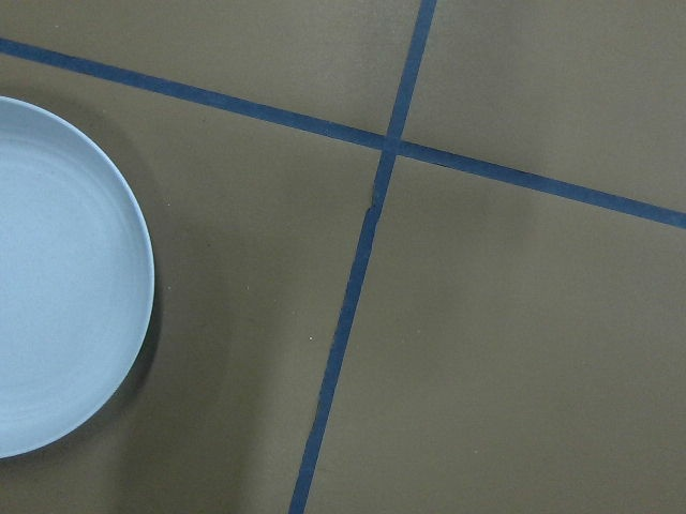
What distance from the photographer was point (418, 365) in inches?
13.31

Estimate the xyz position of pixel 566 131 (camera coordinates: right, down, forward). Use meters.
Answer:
(0.151, -0.085, 0.337)

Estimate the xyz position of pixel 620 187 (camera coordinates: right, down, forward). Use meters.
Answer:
(0.189, -0.046, 0.339)

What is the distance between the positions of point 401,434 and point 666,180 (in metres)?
0.252

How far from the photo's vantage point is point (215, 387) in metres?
0.335

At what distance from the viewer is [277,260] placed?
0.335 meters

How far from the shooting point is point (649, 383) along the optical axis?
34.1 cm

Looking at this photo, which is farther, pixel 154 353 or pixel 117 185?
pixel 154 353

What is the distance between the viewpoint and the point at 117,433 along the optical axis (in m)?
0.334

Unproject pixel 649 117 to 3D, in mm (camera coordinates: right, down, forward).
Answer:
(209, -95, 338)

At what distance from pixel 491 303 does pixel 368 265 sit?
0.088 meters

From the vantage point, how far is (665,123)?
339 millimetres

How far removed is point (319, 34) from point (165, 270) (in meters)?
0.189

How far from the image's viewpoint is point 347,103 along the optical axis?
0.334m

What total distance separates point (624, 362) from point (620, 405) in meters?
0.030

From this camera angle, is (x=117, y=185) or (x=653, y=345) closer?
(x=117, y=185)

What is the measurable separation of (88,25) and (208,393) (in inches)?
10.22

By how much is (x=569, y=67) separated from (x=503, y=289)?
0.158m

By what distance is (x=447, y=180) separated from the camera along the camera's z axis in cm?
33.6

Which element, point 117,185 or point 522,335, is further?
point 522,335

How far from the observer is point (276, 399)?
1.103 feet
